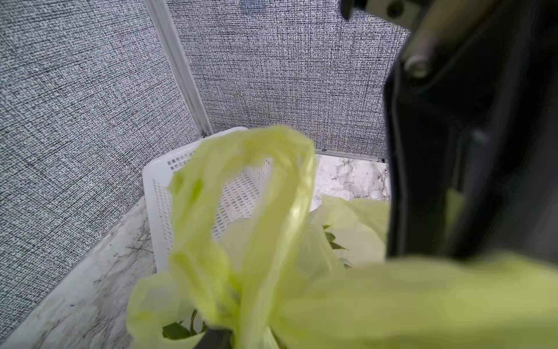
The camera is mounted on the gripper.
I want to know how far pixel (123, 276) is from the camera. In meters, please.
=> 0.376 meters
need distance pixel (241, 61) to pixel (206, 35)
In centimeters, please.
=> 10.7 centimeters
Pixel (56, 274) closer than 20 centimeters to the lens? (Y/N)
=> N
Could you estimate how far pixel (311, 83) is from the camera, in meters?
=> 0.538 meters
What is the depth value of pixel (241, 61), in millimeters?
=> 545 millimeters
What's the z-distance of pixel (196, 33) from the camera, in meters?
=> 0.526 meters
